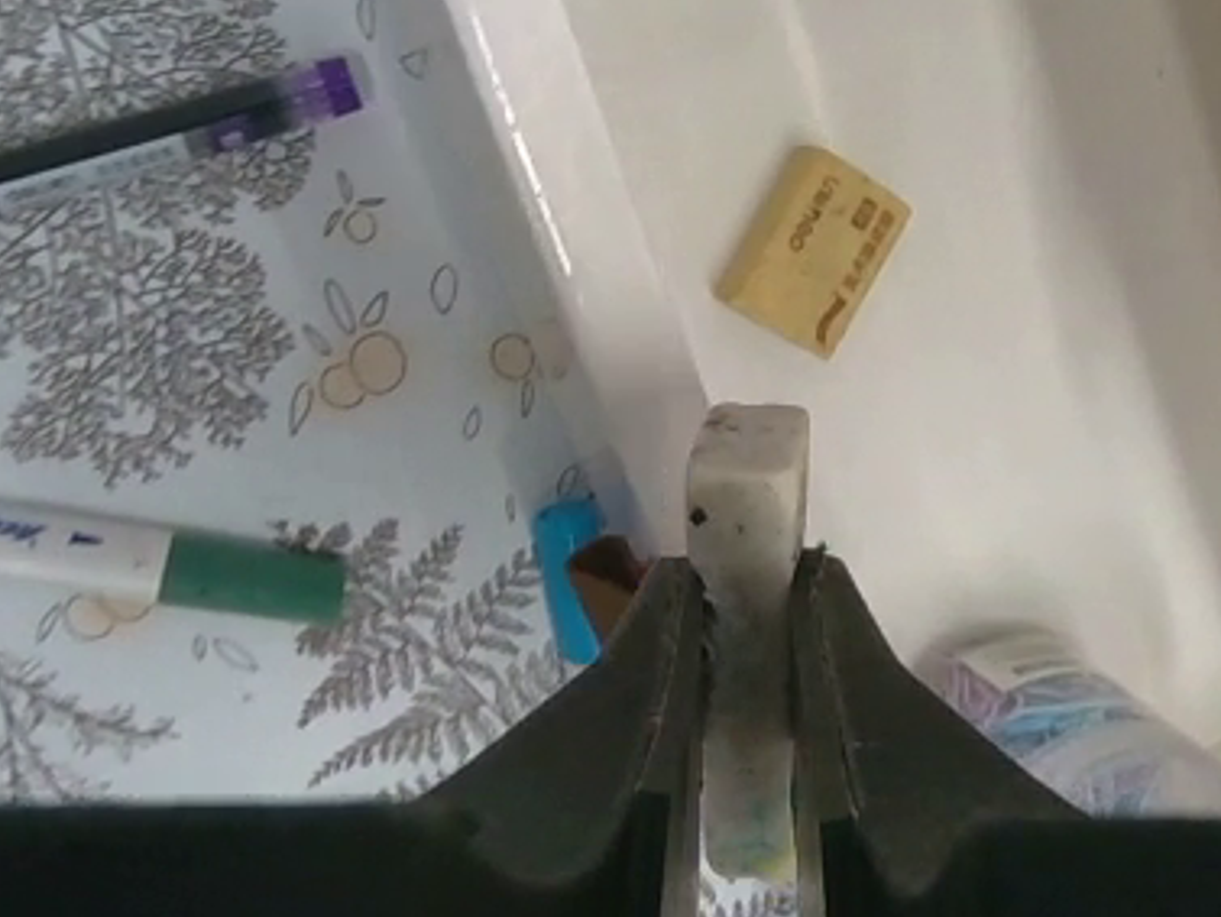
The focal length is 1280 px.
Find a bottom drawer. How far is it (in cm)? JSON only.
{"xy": [490, 17], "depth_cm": 14.9}
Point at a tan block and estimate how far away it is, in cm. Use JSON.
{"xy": [814, 244], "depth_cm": 22.5}
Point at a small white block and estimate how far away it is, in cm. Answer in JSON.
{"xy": [753, 497], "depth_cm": 13.4}
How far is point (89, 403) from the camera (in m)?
0.21
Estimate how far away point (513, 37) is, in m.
0.15
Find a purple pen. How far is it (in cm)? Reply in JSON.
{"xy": [37, 179], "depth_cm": 19.5}
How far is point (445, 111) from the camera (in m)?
0.22
